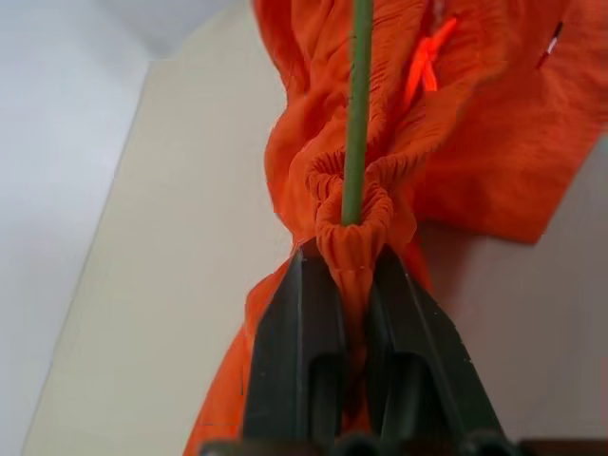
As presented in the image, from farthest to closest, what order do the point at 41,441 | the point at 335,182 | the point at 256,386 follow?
the point at 41,441, the point at 335,182, the point at 256,386

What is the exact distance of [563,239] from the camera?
0.630ft

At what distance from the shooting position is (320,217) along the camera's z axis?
7.4cm

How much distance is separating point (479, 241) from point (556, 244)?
3.7 cm

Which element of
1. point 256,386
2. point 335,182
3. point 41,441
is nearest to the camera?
point 256,386

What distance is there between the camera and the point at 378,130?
99 mm

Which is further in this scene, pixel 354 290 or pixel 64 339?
pixel 64 339

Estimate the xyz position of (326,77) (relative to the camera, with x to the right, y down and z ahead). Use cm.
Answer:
(0.8, -5.6, 13.7)

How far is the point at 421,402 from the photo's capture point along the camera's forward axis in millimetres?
62

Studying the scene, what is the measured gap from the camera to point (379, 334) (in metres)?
0.065

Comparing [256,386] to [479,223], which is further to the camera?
[479,223]

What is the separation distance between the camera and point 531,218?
19.0 cm

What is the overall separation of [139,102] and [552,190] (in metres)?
0.756

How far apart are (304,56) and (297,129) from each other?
3.8 cm

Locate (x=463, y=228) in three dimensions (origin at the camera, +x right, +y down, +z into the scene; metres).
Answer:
(0.092, 0.000, 0.216)

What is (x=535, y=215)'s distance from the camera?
7.47 inches

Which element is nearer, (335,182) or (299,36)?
(335,182)

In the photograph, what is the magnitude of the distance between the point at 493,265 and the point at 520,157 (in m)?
0.061

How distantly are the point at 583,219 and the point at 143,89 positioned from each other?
79.5 cm

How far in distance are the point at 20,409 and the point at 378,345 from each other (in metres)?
0.565

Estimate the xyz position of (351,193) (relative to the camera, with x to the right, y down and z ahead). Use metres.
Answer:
(0.009, -0.007, 0.073)

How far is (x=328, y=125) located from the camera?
119mm

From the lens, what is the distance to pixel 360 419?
73 mm
